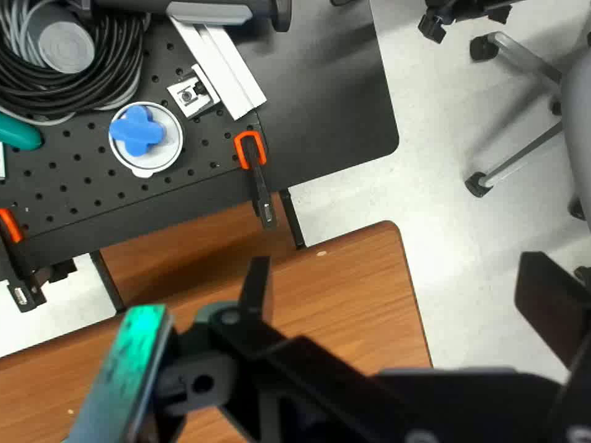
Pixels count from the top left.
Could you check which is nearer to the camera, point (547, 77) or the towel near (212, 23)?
Towel not visible.
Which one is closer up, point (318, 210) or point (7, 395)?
point (7, 395)
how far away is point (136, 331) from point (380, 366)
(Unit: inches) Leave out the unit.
19.4
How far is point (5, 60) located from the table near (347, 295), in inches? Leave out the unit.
16.2
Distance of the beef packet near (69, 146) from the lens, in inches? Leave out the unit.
Not in this picture.
